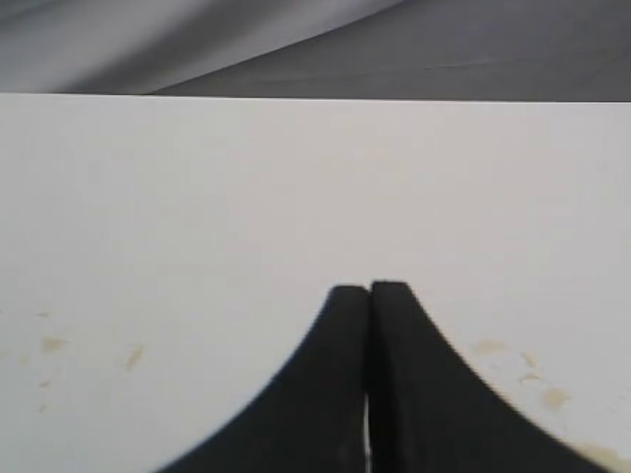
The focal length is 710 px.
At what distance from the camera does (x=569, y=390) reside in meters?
0.368

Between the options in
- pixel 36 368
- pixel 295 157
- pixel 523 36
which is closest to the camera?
pixel 36 368

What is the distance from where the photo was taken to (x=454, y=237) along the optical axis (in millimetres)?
482

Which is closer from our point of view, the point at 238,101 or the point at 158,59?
the point at 238,101

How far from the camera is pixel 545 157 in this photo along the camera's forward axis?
0.574m

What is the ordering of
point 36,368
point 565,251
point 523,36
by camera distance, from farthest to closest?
point 523,36
point 565,251
point 36,368

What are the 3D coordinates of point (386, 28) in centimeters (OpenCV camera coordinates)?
(11.1, -33.0, 109.6)

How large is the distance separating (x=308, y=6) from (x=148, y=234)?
68.3 cm

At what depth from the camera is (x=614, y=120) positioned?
62.8 cm

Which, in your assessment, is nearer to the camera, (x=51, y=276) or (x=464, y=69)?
(x=51, y=276)

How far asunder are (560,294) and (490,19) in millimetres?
764

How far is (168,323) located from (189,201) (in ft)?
0.438

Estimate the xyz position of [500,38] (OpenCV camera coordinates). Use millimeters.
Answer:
(295, -317, 1099)

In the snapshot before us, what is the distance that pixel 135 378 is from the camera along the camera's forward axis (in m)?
0.387

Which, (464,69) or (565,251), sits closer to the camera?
(565,251)

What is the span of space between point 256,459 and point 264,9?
1.075 metres

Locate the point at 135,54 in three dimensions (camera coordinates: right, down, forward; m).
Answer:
(-0.284, -0.289, 1.126)

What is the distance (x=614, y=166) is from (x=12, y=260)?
447 mm

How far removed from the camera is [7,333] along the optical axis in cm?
41.9

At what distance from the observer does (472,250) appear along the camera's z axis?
0.469 m

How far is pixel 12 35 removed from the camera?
111.7 centimetres

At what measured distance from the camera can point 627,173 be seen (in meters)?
0.548

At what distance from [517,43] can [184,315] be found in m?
0.863
